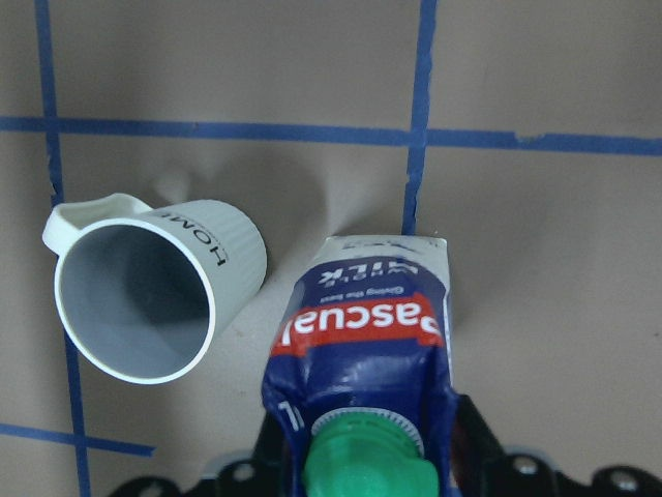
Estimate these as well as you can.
how far ahead along the gripper direction is the handle @ (67, 217)
Report lengths in mm. No need to be exact. 91mm
How far forward, along the gripper's axis, is the cup @ (152, 280) from the tips of the jaws? Report lengths in mm. No need to be exact. 147mm
What would it take, sideways and vertically, for the arm to point at the cup @ (152, 280)? Report lengths in mm. No need to be exact. 126mm left, then 22mm up
In camera terms, does the TCP go up or down to point at the handle @ (67, 217)? Up
Do I correct left or right to get aligned with the handle @ (67, 217)? Left
